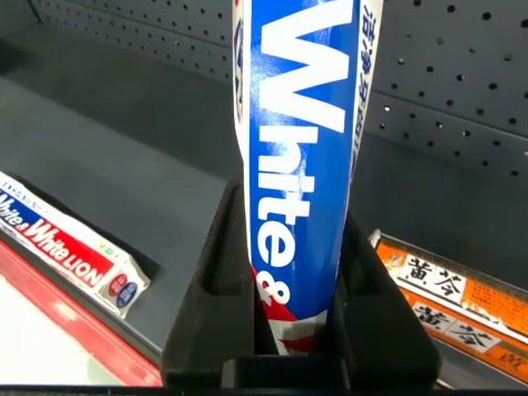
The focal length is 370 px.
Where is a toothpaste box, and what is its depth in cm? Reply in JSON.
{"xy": [91, 261], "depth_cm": 24.8}
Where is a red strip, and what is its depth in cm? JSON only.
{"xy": [134, 369], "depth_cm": 26.2}
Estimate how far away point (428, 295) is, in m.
0.212
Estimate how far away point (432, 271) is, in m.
0.214
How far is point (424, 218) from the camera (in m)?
0.301
